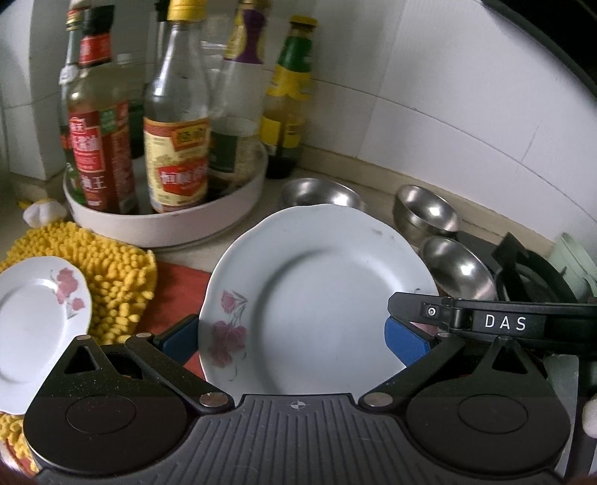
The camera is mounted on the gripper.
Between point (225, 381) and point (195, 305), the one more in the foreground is point (225, 381).
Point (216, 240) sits 318 mm from the camera.
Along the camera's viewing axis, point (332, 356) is 153 mm out.
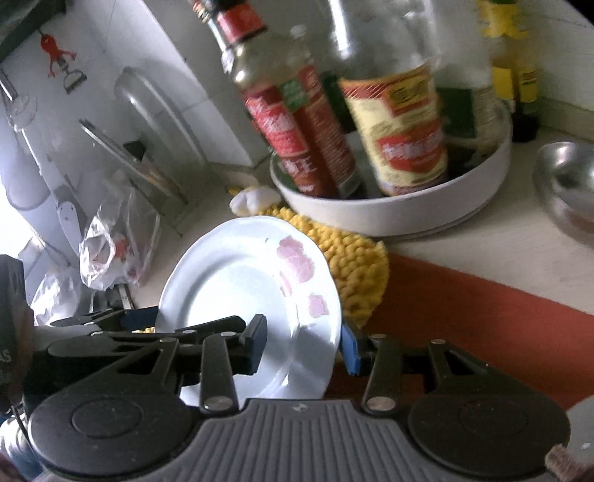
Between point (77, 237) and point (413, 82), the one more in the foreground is point (413, 82).
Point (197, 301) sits 193 mm from the camera.
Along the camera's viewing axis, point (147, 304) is 375 mm out.
